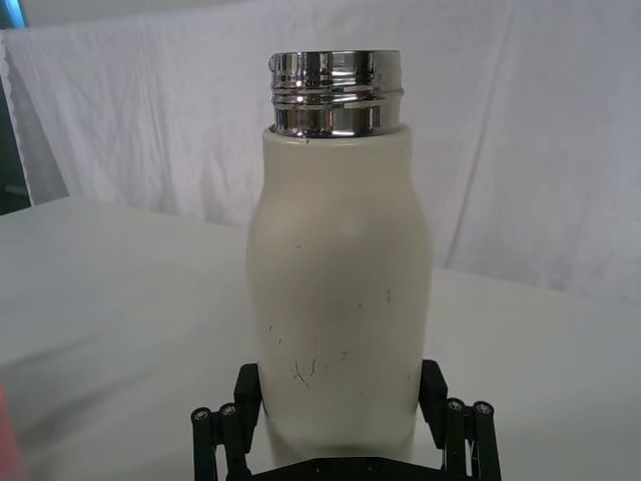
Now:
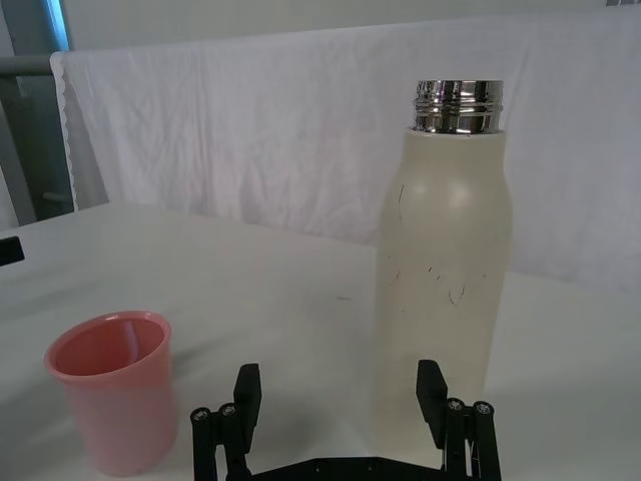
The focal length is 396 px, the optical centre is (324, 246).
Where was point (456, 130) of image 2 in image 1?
[331, 132]
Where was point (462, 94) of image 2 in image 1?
[334, 74]
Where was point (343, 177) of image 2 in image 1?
hidden
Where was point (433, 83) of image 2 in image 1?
[290, 57]
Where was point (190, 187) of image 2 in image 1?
[149, 180]
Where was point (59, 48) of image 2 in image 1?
[13, 24]
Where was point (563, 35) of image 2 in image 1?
out of view
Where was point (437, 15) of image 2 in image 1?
out of view
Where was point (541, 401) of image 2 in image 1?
[512, 467]
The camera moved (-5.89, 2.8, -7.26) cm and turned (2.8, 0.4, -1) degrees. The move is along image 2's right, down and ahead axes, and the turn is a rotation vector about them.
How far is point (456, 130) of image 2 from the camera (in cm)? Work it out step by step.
Match in image 1: (331, 132)
Lens distortion: small
With the camera's turn undone = (331, 132) rotated by (-2.8, -0.4, 1) degrees = (330, 153)
Parallax in x = 330 - 456 = -126 px
Pixels from centre = 330 - 324 = 6 px
Depth = (focal length · move right - pixels from centre · move ahead) / parallax = (396 · (-5.89) - 6 · (-7.26)) / (-126) = (-2332.44 - (-43.56)) / (-126) = -2288.88 / (-126) = 18.2 cm
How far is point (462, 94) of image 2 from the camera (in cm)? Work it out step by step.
Match in image 1: (334, 74)
Lens distortion: small
With the camera's turn undone = (334, 74) rotated by (-2.8, -0.4, 1) degrees = (334, 97)
Parallax in x = 334 - 462 = -128 px
Pixels from centre = 334 - 324 = 10 px
Depth = (focal length · move right - pixels from centre · move ahead) / parallax = (396 · (-5.89) - 10 · (-7.26)) / (-128) = (-2332.44 - (-72.6)) / (-128) = -2259.84 / (-128) = 17.7 cm
